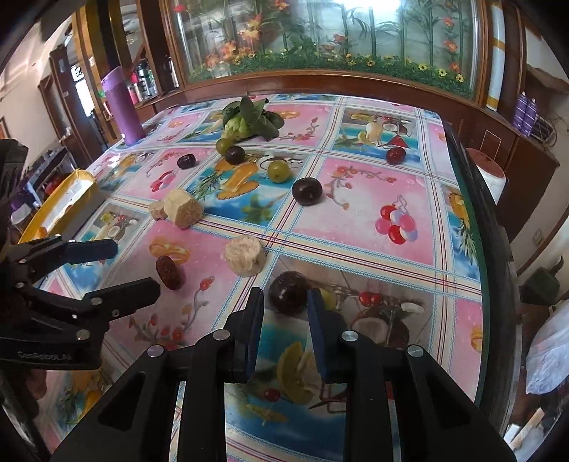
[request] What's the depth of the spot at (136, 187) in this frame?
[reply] 27.2 centimeters
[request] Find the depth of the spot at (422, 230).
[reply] 16.7 centimeters
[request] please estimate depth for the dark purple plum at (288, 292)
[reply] 13.4 centimeters
